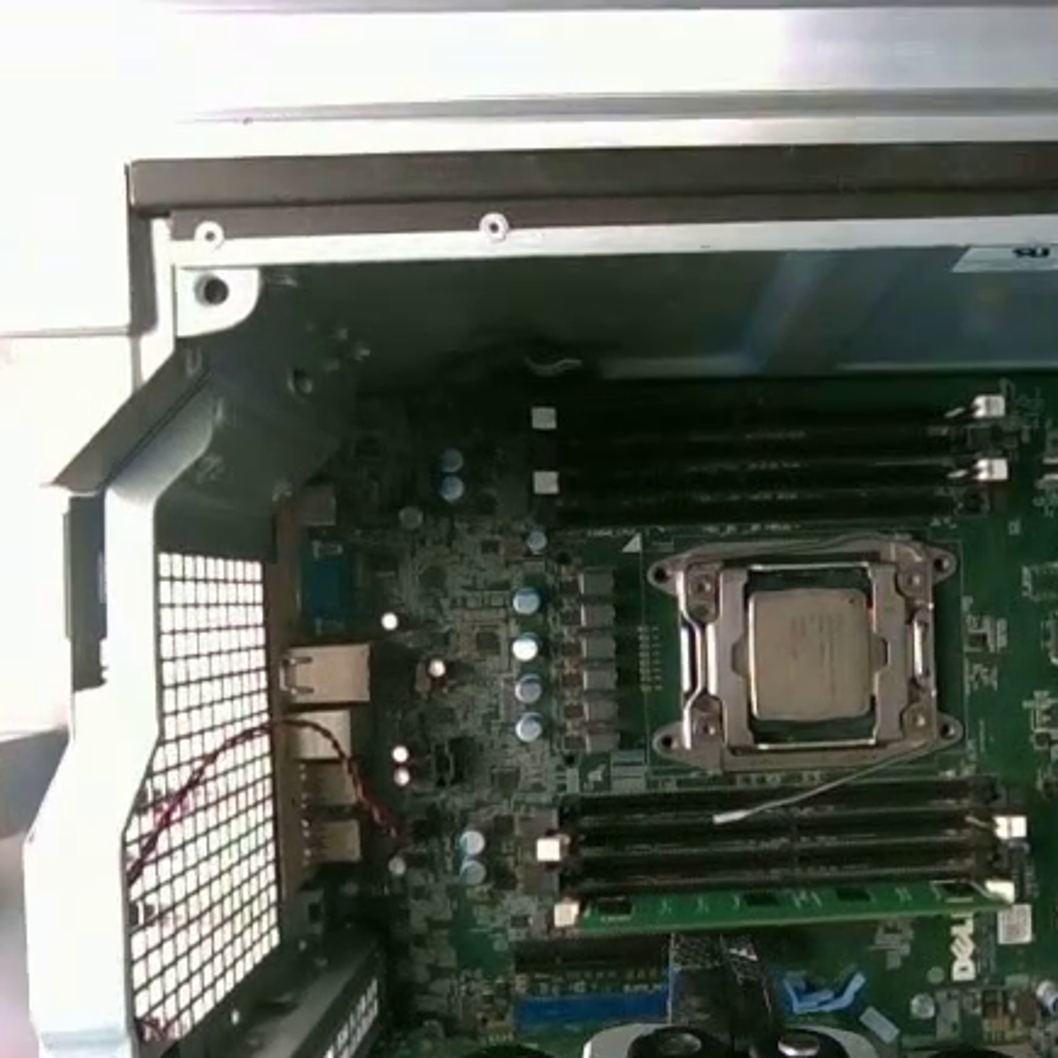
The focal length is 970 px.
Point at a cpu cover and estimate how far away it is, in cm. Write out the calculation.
Pixel: (918, 653)
Endpoints: (683, 659), (933, 648)
Span in the image = √((933 - 683)² + (659 - 648)²) = 250 px
True span ≈ 8.3 cm
Distance = focal length × true span / span in the image = 970 × 8.3 / 250 = 32.2 cm
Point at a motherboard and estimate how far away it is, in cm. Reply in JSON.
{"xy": [998, 706], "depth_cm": 32.5}
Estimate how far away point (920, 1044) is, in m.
0.323
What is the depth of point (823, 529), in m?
0.321
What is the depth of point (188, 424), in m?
0.184
